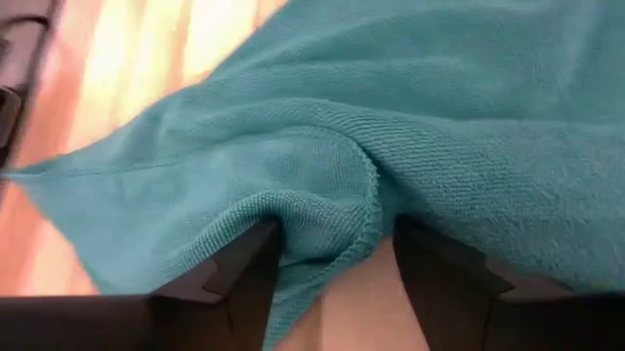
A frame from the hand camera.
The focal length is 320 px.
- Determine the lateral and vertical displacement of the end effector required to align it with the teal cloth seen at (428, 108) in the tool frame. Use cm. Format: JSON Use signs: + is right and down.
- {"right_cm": 3.1, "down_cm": -3.9}
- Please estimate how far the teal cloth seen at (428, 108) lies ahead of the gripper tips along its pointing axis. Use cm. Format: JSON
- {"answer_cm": 1.9}
